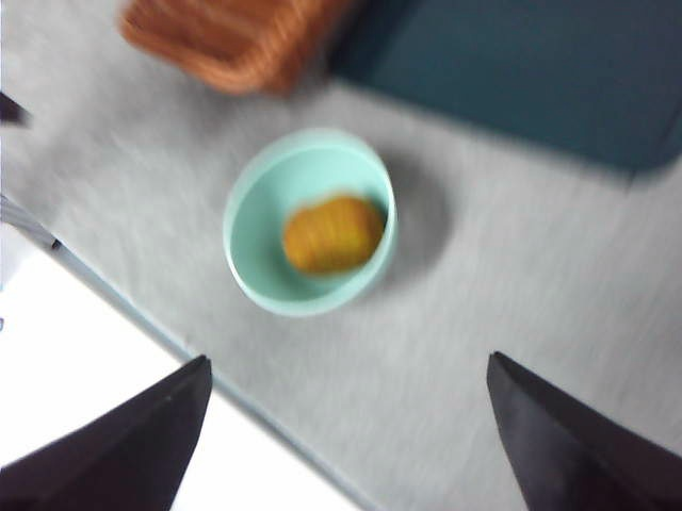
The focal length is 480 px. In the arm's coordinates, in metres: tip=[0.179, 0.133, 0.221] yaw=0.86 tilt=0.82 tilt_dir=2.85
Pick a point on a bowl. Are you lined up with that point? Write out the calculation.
Bowl: at (257, 235)
Going straight down, the gripper lands at: (477, 410)
Error right in the picture ≈ -0.133 m
Error up in the picture ≈ 0.113 m
Picture right, in the arm's axes = (cos(yaw), sin(yaw)) = (cos(0.86), sin(0.86)) = (0.652, 0.758)
Picture up, in the arm's axes = (-sin(yaw), cos(yaw)) = (-0.758, 0.652)
Move = error right * picture right + error up * picture up = -0.133 * (0.652, 0.758) + 0.113 * (-0.758, 0.652) = (-0.172, -0.027) m
Target = tip + move = (0.179, 0.133) + (-0.172, -0.027) = (0.007, 0.106) m
Length of the move = sqrt((-0.172)^2 + (-0.027)^2) = 0.174 m
Lined up (within 0.02 m)? 0.174 >= 0.02, so no
